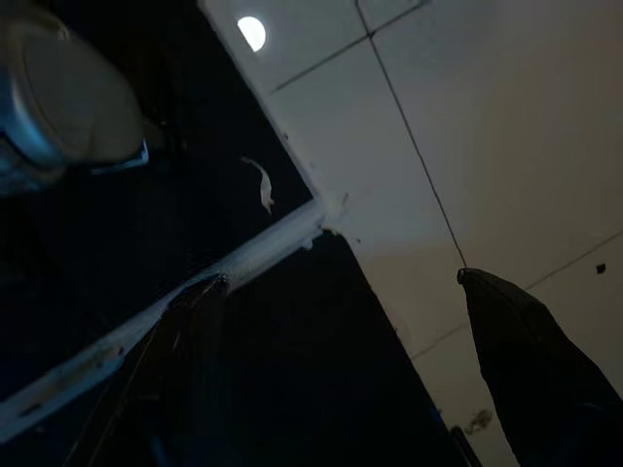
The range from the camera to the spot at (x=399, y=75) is 0.686 meters.
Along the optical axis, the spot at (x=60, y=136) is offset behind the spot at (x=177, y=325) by 0.162 meters.
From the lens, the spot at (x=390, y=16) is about 0.663 meters away.
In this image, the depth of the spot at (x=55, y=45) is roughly 0.249 meters.
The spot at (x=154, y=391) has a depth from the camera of 0.072 meters.
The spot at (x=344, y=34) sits 0.651 meters from the camera.
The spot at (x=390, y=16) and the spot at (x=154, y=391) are 0.725 meters apart.
